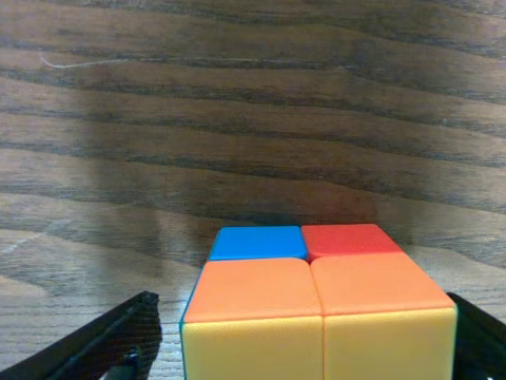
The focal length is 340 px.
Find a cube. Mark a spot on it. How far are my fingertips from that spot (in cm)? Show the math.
Where the fingertips would meet: pixel (290, 312), depth ≈ 9.5 cm
Cube: pixel (389, 311), depth ≈ 6.0 cm
Forward = object depth - fingertip depth = 6.0 - 9.5 = -3.5 cm
Right of the fingertips ≈ 1.8 cm
Down from the fingertips ≈ -1.2 cm
Total distance = √(forward² + right² + down²) = √((-3.5)² + 1.8² + (-1.2)²) = 4.1 cm
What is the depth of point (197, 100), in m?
0.10
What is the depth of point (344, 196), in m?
0.11
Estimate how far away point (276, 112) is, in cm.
10.1
